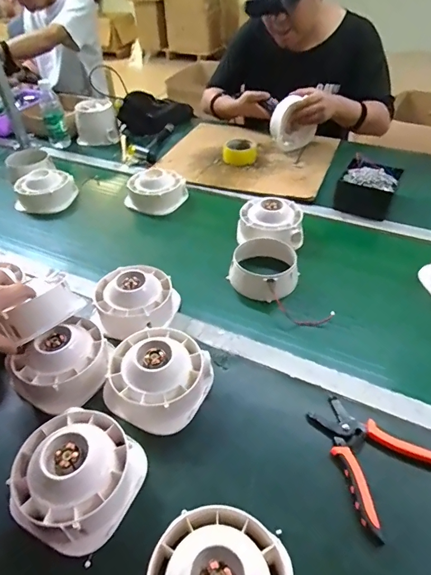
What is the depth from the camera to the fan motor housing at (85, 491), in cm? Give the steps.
Edge pixels: (113, 418), (37, 538)
Physical size across the line of sight ≈ 16.1 cm
Apparent size = √((113 − 37)² + (538 − 418)²) = 142 px
Focal length ≈ 390 px
Depth = focal length × physical size / apparent size = 390 × 16.1 / 142 = 44.2 cm
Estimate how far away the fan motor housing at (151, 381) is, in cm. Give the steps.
Edge pixels: (105, 381), (213, 381)
Physical size across the line of sight ≈ 15.0 cm
Apparent size = 213 − 105 = 108 px
Depth = focal length × physical size / apparent size = 390 × 15.0 / 108 = 54.2 cm
